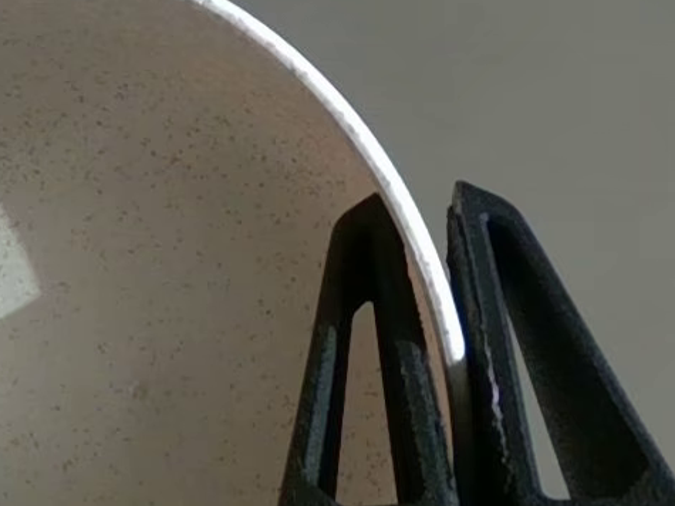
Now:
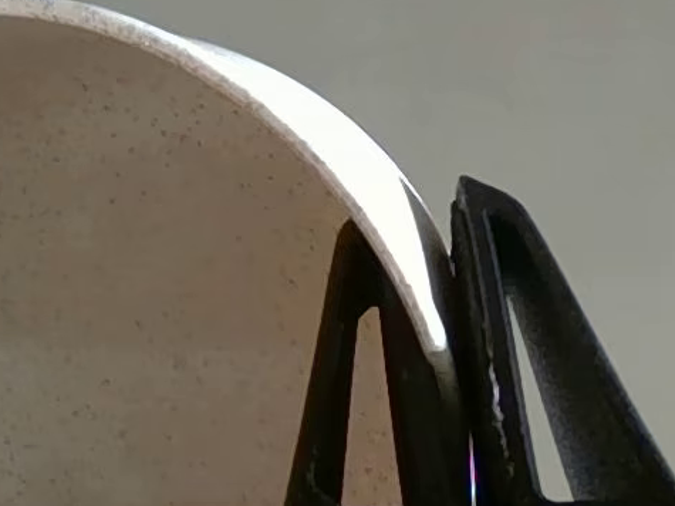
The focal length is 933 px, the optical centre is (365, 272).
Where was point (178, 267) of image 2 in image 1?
[34, 262]
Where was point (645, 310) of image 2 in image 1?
[608, 179]
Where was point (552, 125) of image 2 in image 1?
[449, 26]
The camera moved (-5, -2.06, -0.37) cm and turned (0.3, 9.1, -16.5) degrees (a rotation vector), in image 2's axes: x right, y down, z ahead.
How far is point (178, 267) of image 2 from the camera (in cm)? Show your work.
Match in image 1: (34, 262)
Lens distortion: small
With the camera's turn undone = (34, 262) rotated by (-0.3, -9.1, 16.5) degrees = (-125, 144)
Shift in x = -125 - 178 = -303 px
Pixels from centre = -125 - 365 = -490 px
Depth = (focal length × move right - pixels from centre × move ahead) / shift = (933 × (-5) - (-490) × (-0.37)) / (-303) = (-4665 - 181.3) / (-303) = -4846.3 / (-303) = 16.0 cm
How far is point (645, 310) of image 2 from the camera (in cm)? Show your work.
Match in image 1: (608, 179)
Lens distortion: small
With the camera's turn undone = (608, 179) rotated by (-0.3, -9.1, 16.5) degrees = (472, 236)
Shift in x = 472 - 645 = -173 px
Pixels from centre = 472 - 365 = 107 px
Depth = (focal length × move right - pixels from centre × move ahead) / shift = (933 × (-5) - 107 × (-0.37)) / (-173) = (-4665 - (-39.59)) / (-173) = -4625.41 / (-173) = 26.7 cm
